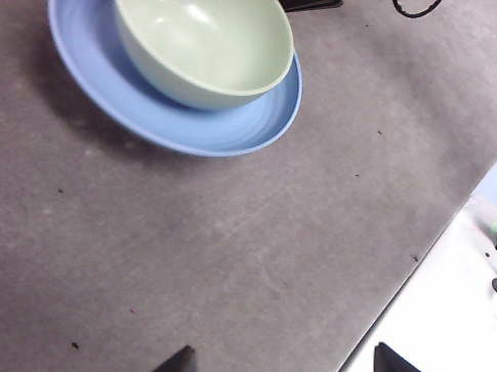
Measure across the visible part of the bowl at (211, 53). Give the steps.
Actual size ≈ 14.2 cm
Opposite edges: (128, 54), (293, 54)
Size in pixels = 293 − 128 = 165 px
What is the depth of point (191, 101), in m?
0.39
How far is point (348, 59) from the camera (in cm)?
58.3
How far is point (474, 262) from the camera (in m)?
0.51
